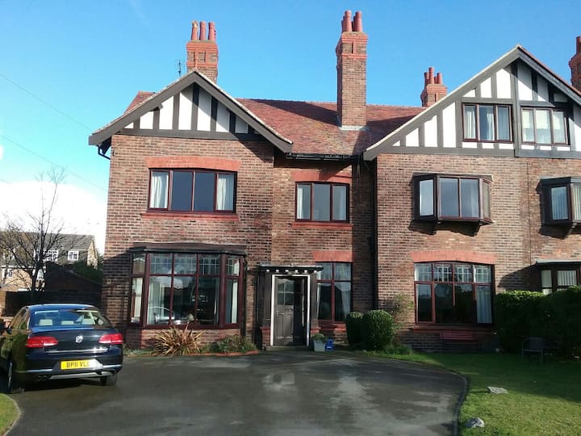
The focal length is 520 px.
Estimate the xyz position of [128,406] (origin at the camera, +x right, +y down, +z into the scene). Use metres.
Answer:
(-2.48, 2.89, 7.95)

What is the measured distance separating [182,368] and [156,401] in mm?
3205

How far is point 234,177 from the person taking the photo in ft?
53.5

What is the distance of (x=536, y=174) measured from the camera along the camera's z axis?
16.8 m

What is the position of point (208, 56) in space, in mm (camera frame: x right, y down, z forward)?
(-3112, -6147, 19734)

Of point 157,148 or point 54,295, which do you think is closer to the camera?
point 157,148

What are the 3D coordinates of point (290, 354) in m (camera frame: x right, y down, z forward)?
(-0.01, 3.73, 14.26)

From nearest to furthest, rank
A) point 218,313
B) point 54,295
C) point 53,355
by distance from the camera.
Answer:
point 53,355, point 218,313, point 54,295

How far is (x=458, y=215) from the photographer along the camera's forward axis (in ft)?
52.6

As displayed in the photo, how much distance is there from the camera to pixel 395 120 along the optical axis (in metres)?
20.0

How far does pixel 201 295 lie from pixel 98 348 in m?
6.31

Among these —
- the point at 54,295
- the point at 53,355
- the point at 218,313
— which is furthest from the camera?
the point at 54,295

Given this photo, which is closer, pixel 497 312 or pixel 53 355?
pixel 53 355

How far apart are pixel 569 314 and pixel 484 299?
13.0 ft

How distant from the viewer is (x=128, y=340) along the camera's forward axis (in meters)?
14.7

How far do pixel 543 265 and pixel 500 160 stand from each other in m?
3.57

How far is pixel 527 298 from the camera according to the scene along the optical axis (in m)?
14.7

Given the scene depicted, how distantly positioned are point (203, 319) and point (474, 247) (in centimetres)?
861

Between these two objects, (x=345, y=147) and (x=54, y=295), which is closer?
(x=345, y=147)

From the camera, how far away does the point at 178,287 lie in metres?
14.8

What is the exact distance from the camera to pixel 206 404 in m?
8.07

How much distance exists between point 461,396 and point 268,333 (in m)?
7.30

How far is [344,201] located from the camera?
17.3m
